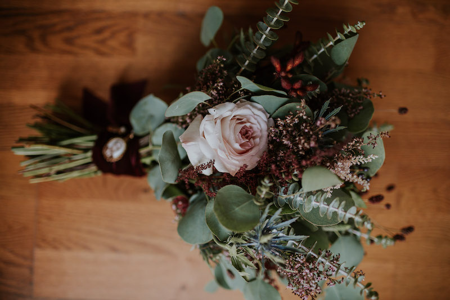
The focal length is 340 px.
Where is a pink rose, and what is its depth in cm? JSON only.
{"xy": [228, 137], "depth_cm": 32.9}
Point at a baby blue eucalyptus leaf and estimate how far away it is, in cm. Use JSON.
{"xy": [169, 158], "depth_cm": 36.2}
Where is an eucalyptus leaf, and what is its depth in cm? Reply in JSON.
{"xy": [324, 218], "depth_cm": 33.1}
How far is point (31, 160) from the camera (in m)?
0.50
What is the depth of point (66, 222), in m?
0.53
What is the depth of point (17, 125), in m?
0.53
